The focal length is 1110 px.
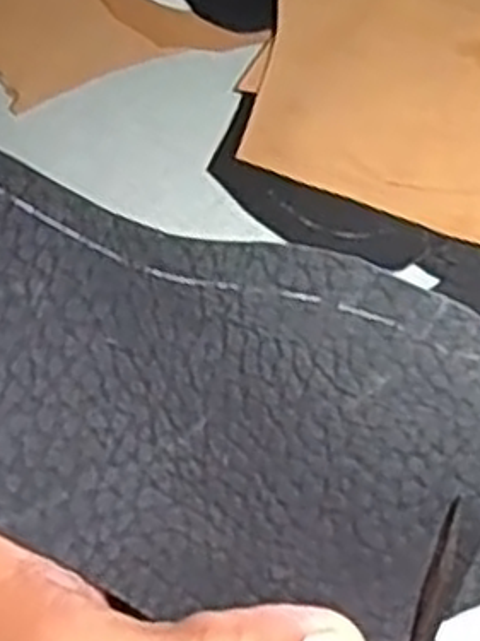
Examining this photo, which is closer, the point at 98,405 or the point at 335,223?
the point at 98,405

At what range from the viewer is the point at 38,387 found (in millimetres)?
235

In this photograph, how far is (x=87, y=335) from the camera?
23.7 centimetres

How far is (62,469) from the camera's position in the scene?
0.771ft

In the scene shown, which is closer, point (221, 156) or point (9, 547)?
point (9, 547)

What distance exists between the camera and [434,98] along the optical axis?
1.359ft

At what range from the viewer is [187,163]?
1.374 ft

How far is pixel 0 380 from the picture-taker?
23.2 centimetres

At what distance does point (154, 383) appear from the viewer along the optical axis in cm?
23.8

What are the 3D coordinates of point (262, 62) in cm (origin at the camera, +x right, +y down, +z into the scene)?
(0.9, -10.0, 42.5)

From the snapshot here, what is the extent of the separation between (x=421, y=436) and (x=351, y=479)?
17 mm

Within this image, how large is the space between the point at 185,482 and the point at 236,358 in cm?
2.8

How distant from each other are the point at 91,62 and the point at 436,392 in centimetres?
25.2

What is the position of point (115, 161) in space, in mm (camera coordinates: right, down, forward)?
(-47, -60, 420)

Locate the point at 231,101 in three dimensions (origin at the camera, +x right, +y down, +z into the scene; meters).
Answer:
(-0.003, -0.085, 0.427)

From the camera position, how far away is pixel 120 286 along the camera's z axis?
23.6cm

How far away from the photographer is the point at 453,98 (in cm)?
41.4

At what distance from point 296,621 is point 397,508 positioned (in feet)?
0.100

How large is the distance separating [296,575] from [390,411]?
1.58 inches
